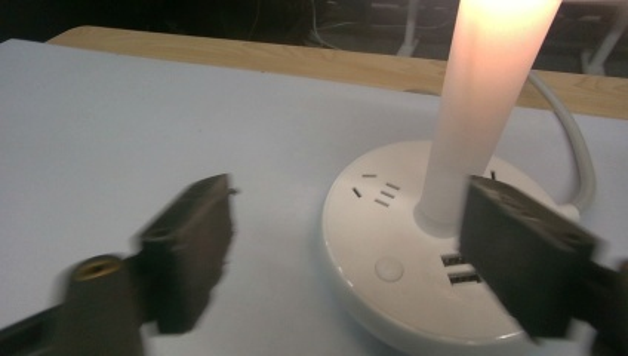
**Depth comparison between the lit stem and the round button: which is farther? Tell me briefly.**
It's the round button.

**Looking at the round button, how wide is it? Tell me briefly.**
I'd estimate 1.2 cm.

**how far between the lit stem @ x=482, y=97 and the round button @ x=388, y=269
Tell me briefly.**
Roughly 8.1 cm.

